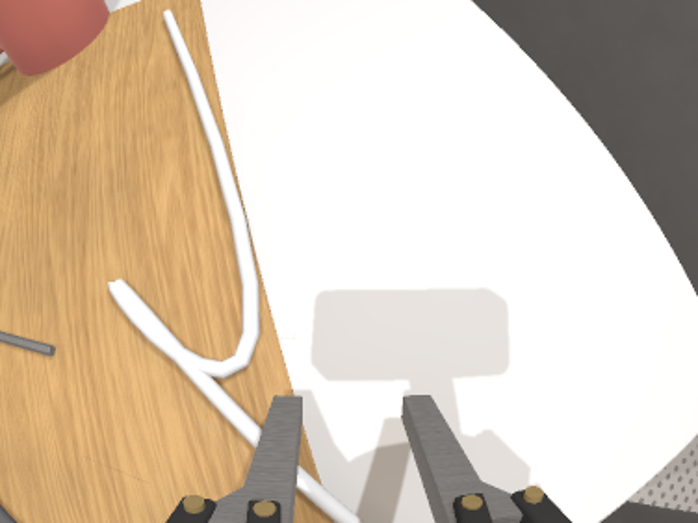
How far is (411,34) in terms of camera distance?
21.9 cm

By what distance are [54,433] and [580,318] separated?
22.7cm

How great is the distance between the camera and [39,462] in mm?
132

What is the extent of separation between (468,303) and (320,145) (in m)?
0.096

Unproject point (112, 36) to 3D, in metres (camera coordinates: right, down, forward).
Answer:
(-0.159, -0.154, 0.226)

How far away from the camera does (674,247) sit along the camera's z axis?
358 millimetres

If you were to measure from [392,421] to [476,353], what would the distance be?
41mm

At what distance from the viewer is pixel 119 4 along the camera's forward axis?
24.3 centimetres

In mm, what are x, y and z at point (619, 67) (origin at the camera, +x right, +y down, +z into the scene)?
(277, -195, 337)

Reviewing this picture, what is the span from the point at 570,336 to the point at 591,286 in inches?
1.01

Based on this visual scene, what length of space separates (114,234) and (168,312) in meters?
0.049

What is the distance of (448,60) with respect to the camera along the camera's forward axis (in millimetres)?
211

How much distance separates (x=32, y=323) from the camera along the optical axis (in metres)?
0.154

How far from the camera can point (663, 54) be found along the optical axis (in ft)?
0.914

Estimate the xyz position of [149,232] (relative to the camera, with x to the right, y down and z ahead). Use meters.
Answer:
(-0.088, -0.013, 0.171)

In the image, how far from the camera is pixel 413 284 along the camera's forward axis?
0.164m

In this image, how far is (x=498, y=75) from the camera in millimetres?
208
